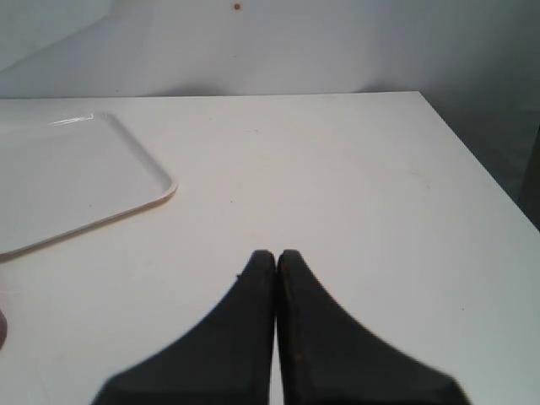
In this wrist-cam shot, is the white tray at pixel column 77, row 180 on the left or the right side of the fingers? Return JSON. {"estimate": "left"}
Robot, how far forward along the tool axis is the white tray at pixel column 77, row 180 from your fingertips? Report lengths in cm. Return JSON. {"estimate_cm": 34.9}
